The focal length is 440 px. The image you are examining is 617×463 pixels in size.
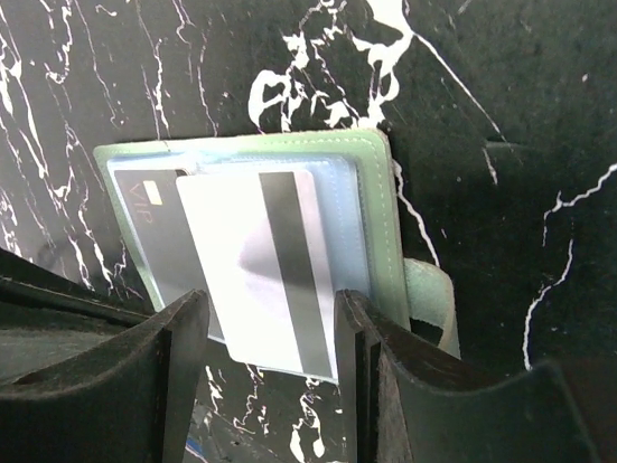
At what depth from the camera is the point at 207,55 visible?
15.3cm

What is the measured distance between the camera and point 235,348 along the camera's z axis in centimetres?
19.4

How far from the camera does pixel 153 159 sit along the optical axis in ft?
0.588

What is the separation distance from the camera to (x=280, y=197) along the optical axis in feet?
0.474

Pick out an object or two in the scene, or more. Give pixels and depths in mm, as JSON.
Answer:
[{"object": "desk", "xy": [517, 143], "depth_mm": 106}, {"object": "open card holder", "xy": [375, 200], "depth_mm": 130}, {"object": "white card", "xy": [254, 255], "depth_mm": 162}]

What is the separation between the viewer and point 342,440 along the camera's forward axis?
8.02 inches

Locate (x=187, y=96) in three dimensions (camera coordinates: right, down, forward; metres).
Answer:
(-0.046, -0.051, 0.167)

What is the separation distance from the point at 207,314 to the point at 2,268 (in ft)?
0.257

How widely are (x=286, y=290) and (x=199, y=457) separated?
9.59 inches

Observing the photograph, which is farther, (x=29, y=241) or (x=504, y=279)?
(x=29, y=241)

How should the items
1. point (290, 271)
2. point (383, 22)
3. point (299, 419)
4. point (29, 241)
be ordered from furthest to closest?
point (29, 241) → point (299, 419) → point (290, 271) → point (383, 22)

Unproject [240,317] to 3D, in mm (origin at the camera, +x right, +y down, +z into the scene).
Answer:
(-29, 36, 183)

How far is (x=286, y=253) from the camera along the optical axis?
154 millimetres

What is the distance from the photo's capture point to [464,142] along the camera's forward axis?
4.45 inches

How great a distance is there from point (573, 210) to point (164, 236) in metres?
0.158

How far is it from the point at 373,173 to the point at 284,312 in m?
0.068

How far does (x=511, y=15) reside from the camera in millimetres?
96

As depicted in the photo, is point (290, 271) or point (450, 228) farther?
point (290, 271)
